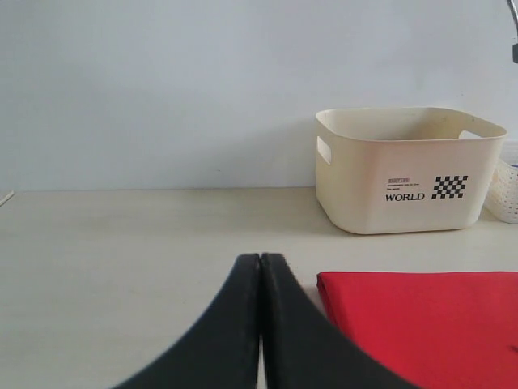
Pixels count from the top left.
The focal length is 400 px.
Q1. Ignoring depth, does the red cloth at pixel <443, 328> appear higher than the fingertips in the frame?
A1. no

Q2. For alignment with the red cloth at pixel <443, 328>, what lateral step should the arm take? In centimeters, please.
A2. right by 17.8 centimeters

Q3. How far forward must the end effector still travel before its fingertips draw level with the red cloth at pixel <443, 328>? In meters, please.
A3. about 0.213 meters

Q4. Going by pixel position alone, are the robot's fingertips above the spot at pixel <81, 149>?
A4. no

